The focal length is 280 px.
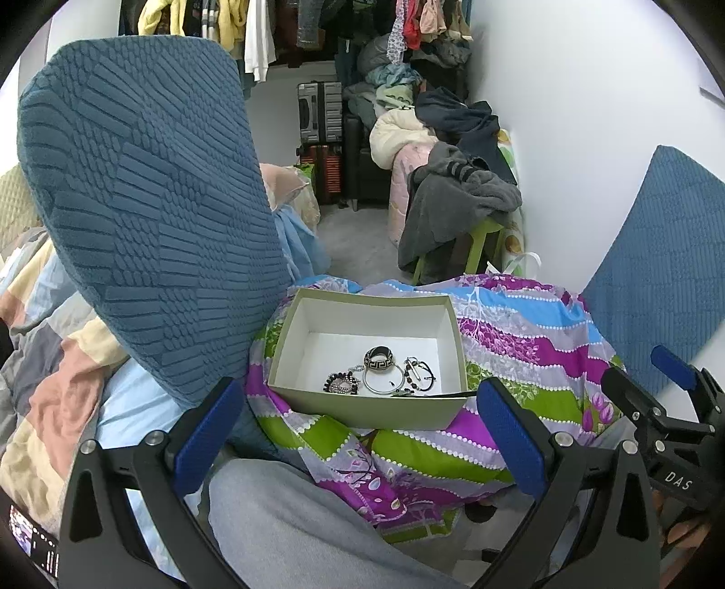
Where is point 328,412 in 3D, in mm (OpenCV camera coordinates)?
(-39, 147, 335)

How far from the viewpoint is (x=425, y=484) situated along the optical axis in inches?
14.12

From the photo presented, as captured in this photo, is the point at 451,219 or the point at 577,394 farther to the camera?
the point at 451,219

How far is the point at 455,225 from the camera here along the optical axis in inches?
32.97

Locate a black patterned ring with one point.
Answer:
[379,357]

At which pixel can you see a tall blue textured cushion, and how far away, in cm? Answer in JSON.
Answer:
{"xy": [145, 218], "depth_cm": 17.8}

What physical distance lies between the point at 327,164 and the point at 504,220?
1.164m

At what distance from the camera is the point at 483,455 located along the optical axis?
0.329 meters

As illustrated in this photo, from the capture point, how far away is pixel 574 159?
585 mm

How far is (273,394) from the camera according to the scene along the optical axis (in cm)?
30.7

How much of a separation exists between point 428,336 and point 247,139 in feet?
1.457

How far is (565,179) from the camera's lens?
65.2 cm

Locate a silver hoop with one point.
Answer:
(383, 383)

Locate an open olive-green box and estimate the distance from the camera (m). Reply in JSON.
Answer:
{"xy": [313, 399], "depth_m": 0.312}

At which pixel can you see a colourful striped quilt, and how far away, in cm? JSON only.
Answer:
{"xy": [521, 335], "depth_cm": 49.2}

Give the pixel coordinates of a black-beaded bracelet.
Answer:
[419,374]

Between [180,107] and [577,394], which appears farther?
[577,394]

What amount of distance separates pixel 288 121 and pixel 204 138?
6.570 ft

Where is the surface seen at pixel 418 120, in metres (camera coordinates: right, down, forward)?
(0.266, -0.794, 1.043)

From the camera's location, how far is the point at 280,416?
30.2cm

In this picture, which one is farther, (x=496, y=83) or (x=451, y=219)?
(x=496, y=83)

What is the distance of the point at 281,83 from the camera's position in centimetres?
155.9

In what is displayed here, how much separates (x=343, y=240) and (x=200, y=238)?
1248 mm
